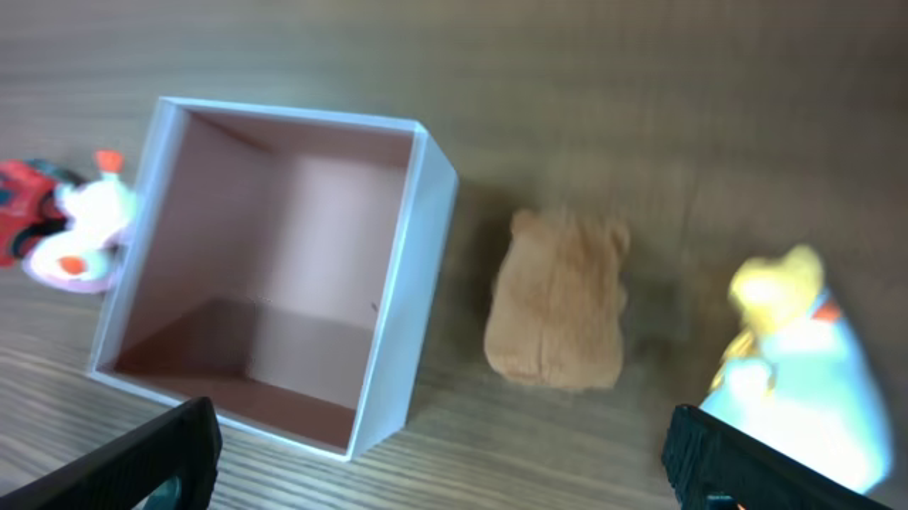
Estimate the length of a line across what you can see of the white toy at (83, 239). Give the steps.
Physical size ~ 12.7 cm
Opposite edges: (62, 288), (121, 156)
Size in pixels = sqrt((121 - 62)**2 + (288 - 156)**2) = 145 px
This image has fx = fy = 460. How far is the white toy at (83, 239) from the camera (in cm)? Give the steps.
Distance from the camera = focal length * physical size / size in pixels = 460 * 12.7 / 145 = 40.3 cm
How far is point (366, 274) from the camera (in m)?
0.345
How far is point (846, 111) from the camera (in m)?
0.282
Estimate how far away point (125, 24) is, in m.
0.441
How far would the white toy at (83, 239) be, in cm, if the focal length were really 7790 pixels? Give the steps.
Distance from the camera = focal length * physical size / size in pixels = 7790 * 12.7 / 145 = 682.3 cm
